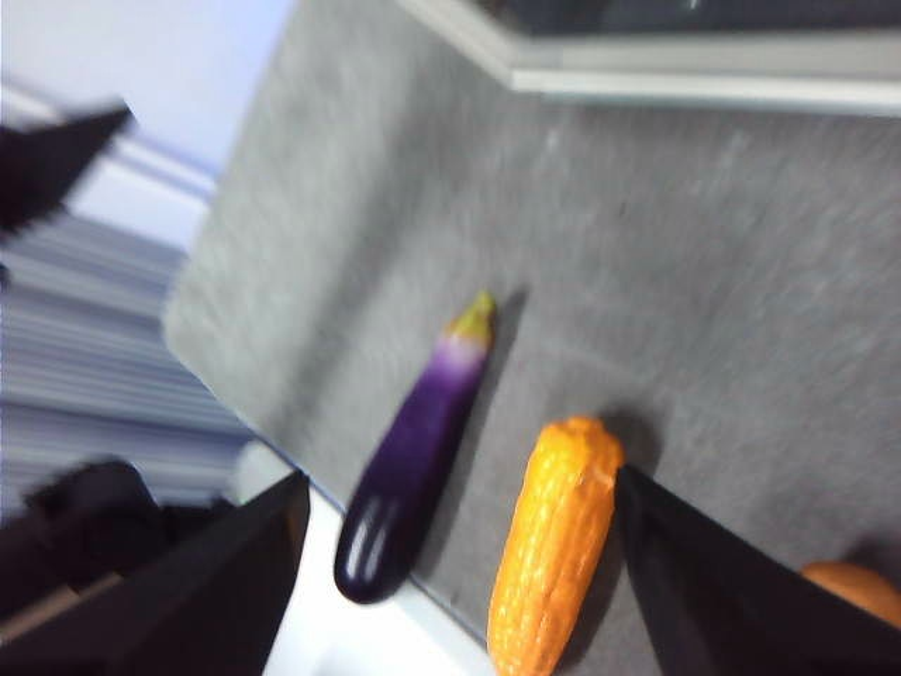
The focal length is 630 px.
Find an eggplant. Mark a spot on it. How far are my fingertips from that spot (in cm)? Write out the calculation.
Where the fingertips would meet: pixel (466, 488), depth: about 12.3 cm
Eggplant: pixel (404, 478), depth: about 37.9 cm
Ahead = object depth - fingertip depth = 37.9 - 12.3 = 25.6 cm
Right of the fingertips: about -3.5 cm
Down from the fingertips: about 5.5 cm
Straight-line distance = sqrt(ahead^2 + right^2 + down^2) = sqrt(25.6^2 + (-3.5)^2 + 5.5^2) = 26.4 cm
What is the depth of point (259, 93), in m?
0.75
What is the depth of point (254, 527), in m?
0.10
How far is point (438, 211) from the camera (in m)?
0.47
